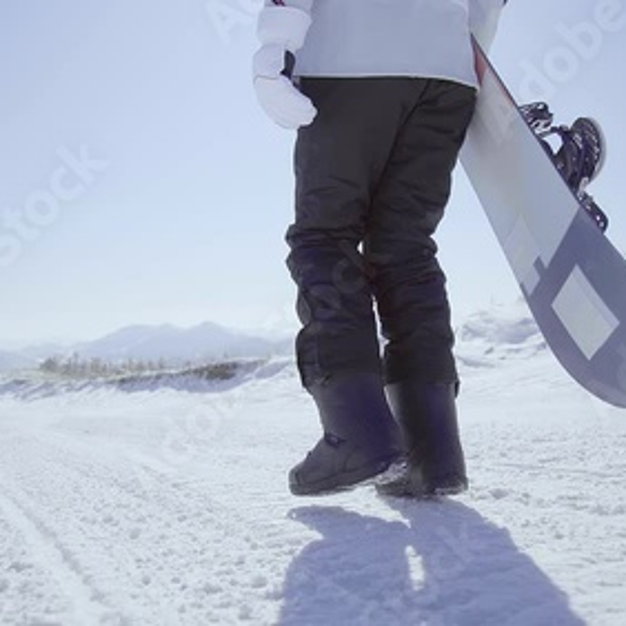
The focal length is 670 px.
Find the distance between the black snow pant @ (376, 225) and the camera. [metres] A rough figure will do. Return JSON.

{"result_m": 1.6}

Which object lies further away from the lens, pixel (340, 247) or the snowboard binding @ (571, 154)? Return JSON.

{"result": "snowboard binding @ (571, 154)"}

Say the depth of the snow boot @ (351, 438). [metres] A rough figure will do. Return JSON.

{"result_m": 1.3}

